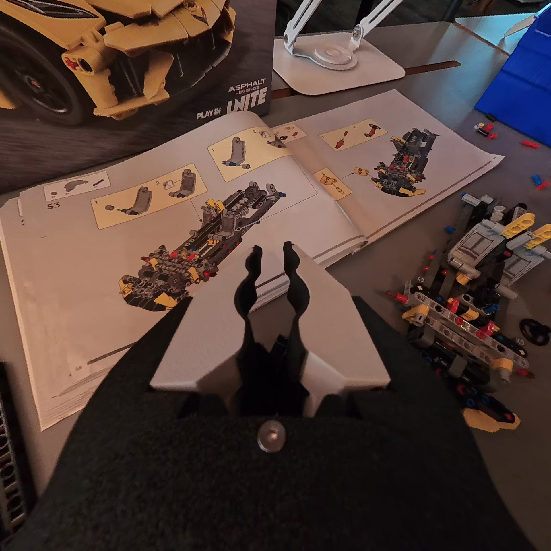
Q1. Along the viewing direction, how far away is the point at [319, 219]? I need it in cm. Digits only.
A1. 21.6

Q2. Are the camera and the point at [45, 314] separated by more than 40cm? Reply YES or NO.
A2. NO

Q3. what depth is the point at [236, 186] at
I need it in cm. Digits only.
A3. 22.7

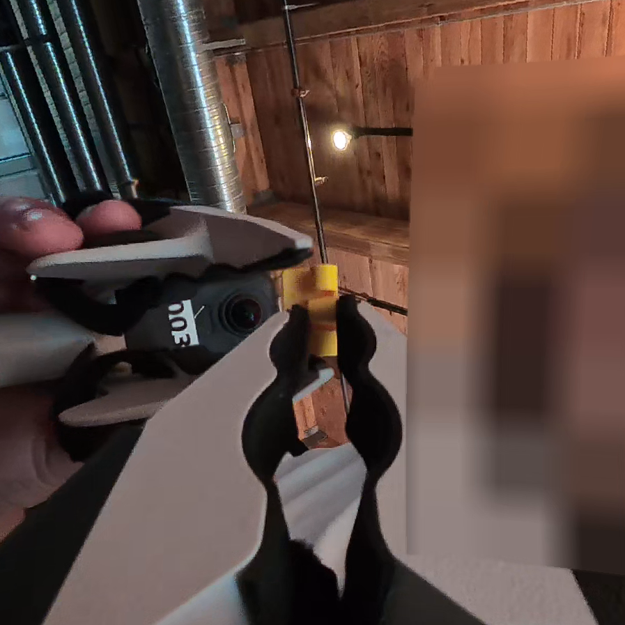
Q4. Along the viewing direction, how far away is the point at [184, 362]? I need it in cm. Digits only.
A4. 19.6

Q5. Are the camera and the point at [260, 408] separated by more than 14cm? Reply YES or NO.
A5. NO

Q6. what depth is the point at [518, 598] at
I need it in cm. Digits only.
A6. 6.4

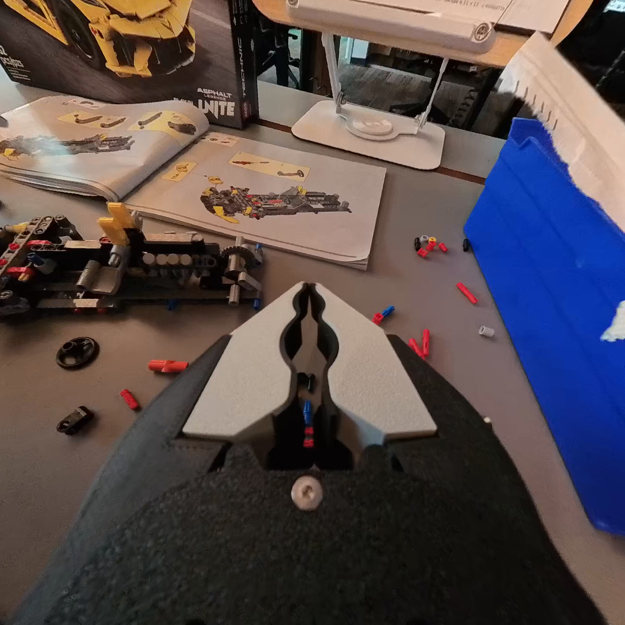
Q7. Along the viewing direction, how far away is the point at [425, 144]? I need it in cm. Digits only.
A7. 40.5

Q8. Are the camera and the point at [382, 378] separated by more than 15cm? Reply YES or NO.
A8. NO

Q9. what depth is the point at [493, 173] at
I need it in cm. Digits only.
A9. 24.3

